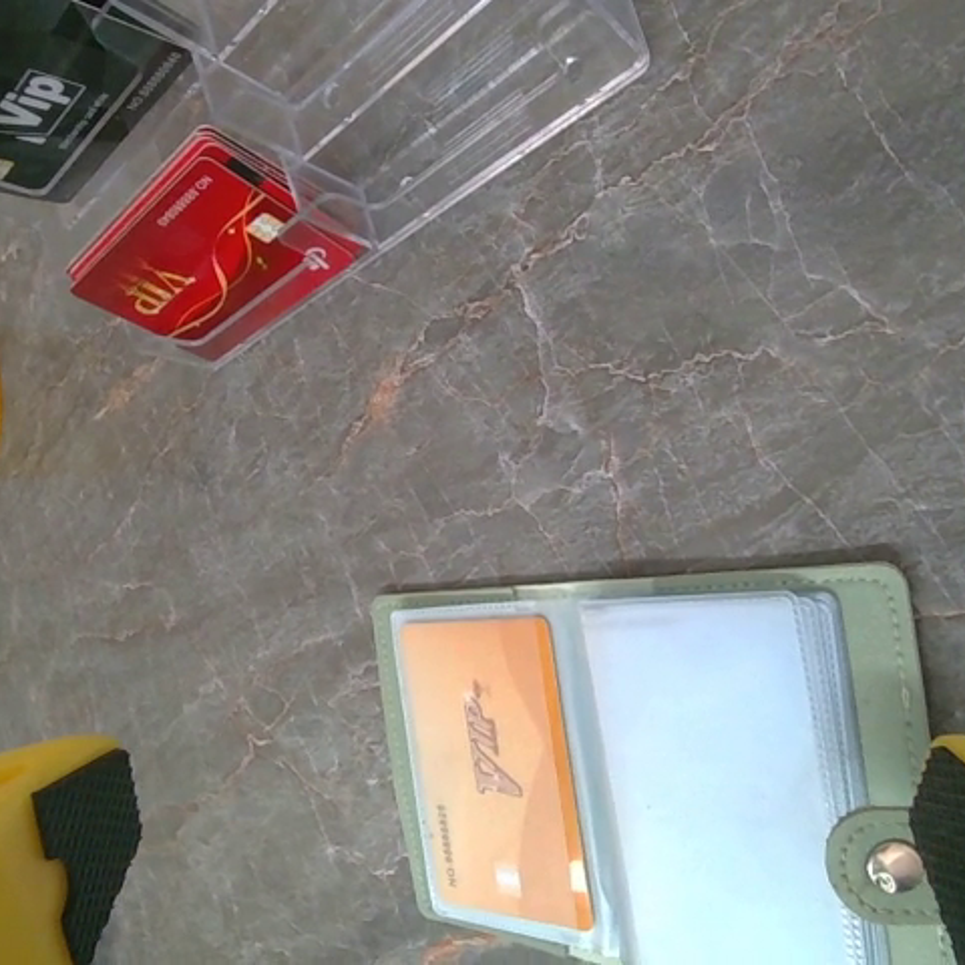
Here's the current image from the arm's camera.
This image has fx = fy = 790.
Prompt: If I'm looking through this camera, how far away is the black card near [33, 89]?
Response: Around 8.5 inches

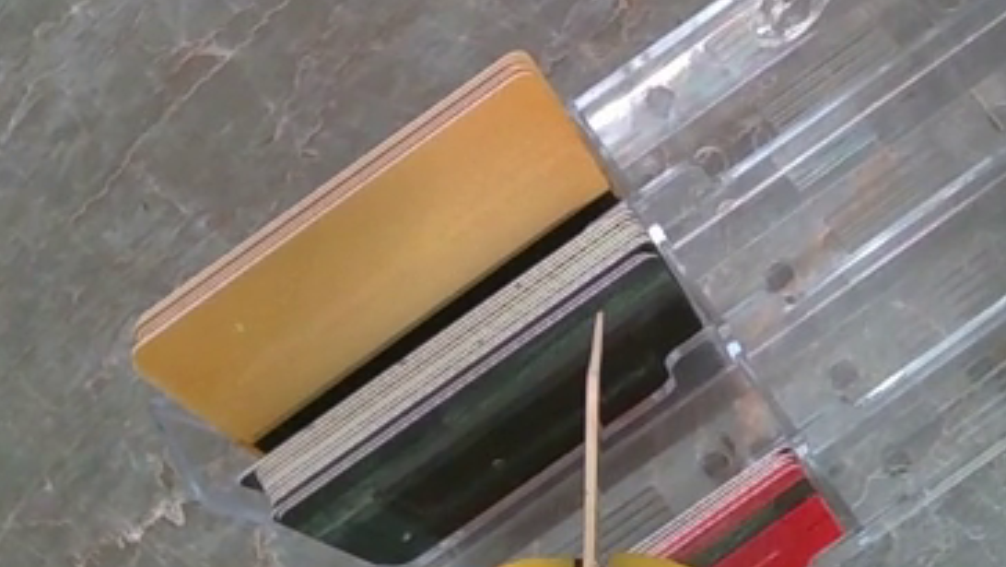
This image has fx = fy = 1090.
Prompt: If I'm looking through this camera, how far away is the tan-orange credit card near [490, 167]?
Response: Around 7.5 inches

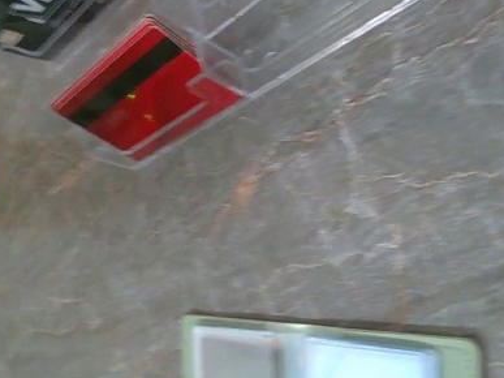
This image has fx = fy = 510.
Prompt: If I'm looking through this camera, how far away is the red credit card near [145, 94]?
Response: Around 9.9 inches

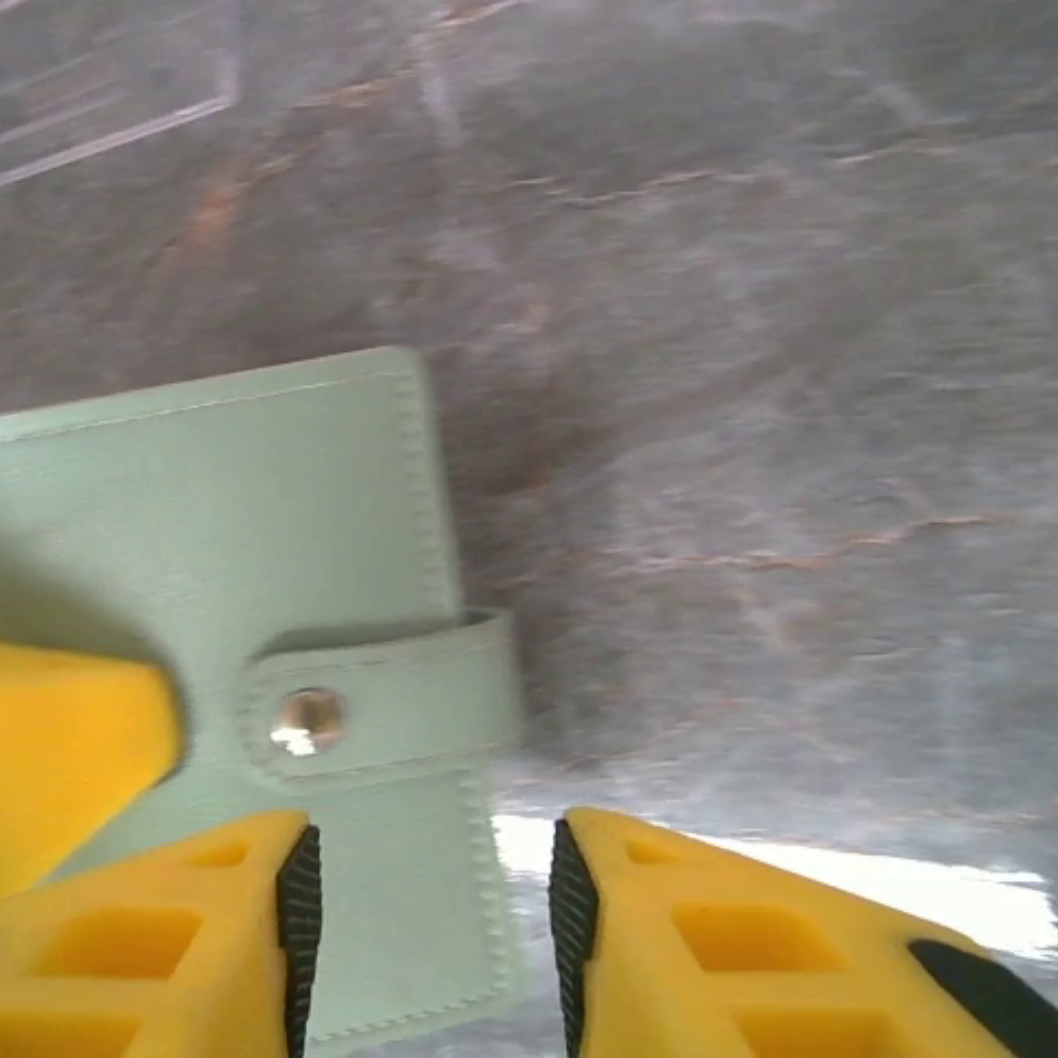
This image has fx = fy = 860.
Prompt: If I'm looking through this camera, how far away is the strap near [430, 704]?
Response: Around 5.1 inches

